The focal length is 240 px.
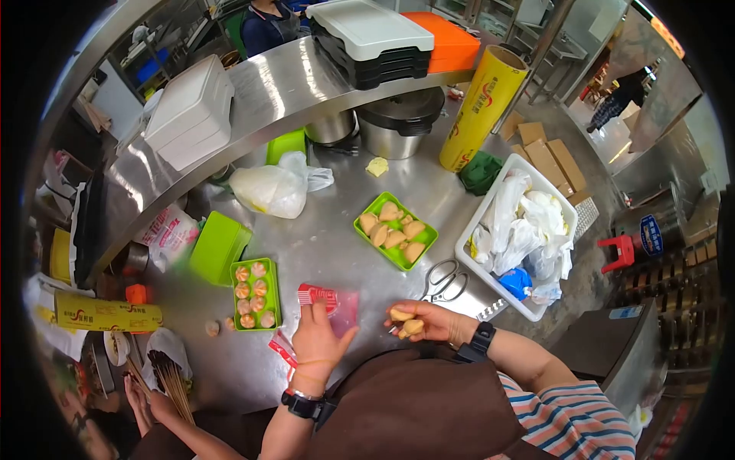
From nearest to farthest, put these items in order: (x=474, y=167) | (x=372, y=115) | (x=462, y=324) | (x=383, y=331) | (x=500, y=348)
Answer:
(x=500, y=348)
(x=462, y=324)
(x=372, y=115)
(x=383, y=331)
(x=474, y=167)

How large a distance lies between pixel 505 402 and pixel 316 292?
40.5 centimetres

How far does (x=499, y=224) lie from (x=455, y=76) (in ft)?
1.108

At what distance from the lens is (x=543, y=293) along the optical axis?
42.6 cm

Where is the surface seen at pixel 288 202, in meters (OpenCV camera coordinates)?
(-0.198, -0.090, 0.484)

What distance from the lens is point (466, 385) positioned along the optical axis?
0.714ft

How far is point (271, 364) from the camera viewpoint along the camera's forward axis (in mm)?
470

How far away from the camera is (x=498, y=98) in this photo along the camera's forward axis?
0.335 m

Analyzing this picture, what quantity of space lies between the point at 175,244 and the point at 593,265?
2.659m

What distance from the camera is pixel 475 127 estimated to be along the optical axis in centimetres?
43.7

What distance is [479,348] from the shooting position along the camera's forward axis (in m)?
0.359

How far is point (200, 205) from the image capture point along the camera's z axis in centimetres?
57.2

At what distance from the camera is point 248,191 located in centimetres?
47.2

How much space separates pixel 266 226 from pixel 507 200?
58.9 centimetres

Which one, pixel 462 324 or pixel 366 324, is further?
pixel 366 324

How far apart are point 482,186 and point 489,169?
0.066m

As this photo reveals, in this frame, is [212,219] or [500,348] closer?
[500,348]

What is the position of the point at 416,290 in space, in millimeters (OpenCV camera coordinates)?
(87, 109, 531)

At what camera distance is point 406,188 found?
68.7cm

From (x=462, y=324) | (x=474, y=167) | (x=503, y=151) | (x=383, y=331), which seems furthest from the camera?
(x=503, y=151)

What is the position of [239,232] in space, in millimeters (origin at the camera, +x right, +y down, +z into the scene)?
(-334, -26, 496)

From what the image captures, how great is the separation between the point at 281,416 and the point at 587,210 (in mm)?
2636

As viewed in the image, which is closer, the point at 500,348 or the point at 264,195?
the point at 500,348
